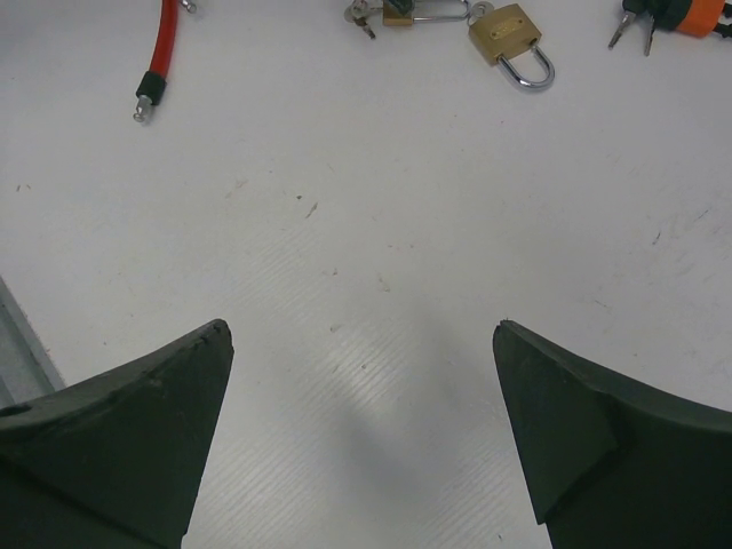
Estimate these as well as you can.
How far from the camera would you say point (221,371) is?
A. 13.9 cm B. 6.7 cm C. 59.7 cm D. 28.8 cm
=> A. 13.9 cm
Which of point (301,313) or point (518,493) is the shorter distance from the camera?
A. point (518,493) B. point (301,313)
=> A. point (518,493)
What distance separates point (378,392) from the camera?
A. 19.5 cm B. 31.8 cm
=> B. 31.8 cm
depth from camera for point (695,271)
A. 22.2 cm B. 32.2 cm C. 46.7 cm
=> B. 32.2 cm
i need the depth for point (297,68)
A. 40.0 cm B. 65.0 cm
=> A. 40.0 cm
